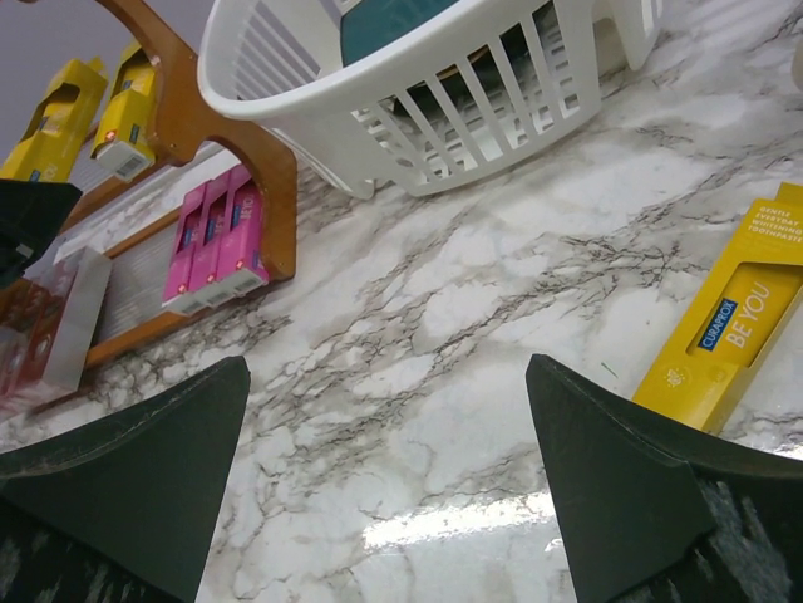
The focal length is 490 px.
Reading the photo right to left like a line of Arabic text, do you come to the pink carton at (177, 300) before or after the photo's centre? after
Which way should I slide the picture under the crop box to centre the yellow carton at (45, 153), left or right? right
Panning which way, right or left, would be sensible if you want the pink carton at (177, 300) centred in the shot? left
